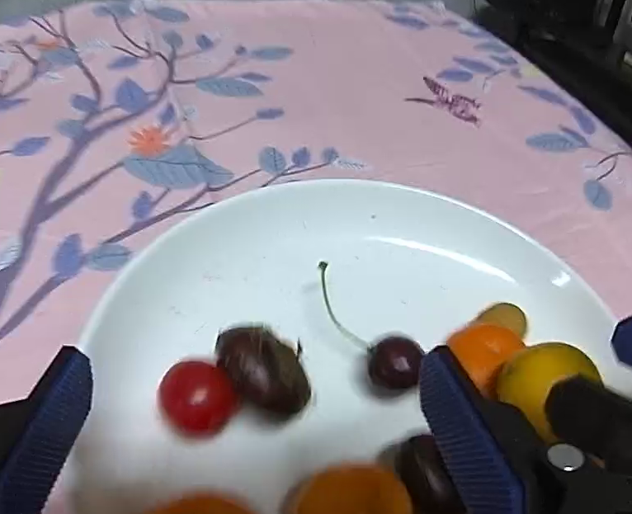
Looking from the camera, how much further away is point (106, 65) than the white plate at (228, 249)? It's 12.2 centimetres deeper.
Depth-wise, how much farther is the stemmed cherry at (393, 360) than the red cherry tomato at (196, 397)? Approximately 3.0 centimetres.
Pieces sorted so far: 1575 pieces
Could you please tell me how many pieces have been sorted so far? So far, 1575 pieces have been sorted.
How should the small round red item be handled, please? Grip gently to avoid squashing it.
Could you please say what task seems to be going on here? Picking or sorting small produce.
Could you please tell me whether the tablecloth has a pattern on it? Yes, the tablecloth is patterned.
